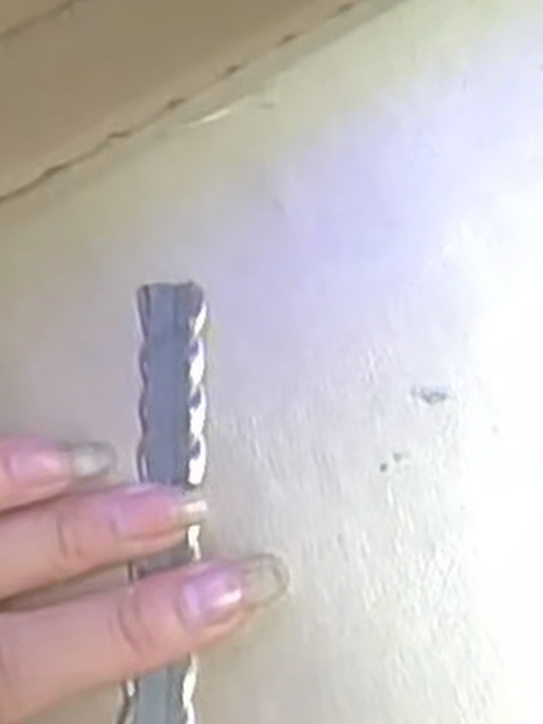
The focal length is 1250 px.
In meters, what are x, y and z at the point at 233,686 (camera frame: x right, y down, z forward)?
(-0.006, 0.058, 0.231)

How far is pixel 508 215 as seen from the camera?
0.238m

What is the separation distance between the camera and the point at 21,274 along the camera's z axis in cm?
24.8

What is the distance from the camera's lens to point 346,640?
23.0 cm

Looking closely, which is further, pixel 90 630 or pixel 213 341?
pixel 213 341

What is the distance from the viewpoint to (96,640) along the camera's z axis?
21.7 cm

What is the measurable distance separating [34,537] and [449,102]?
112 mm

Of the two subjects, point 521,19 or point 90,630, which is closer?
point 90,630

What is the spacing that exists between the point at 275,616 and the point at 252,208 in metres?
0.077

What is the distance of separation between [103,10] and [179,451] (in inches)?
3.41

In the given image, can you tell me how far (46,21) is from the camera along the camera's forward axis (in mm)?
243

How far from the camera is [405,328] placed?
0.780 feet

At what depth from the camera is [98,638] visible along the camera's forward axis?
21.7 cm

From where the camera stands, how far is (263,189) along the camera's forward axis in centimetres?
24.5

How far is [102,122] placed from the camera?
0.249 meters

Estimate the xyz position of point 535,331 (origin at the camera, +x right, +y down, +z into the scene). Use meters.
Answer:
(0.050, -0.006, 0.236)

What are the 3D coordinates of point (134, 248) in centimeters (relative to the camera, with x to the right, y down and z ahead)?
(-2.7, -2.2, 24.7)

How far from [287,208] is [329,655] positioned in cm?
8.4

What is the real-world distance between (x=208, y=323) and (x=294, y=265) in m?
0.020

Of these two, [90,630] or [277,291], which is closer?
[90,630]

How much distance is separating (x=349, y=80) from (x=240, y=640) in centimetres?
10.9
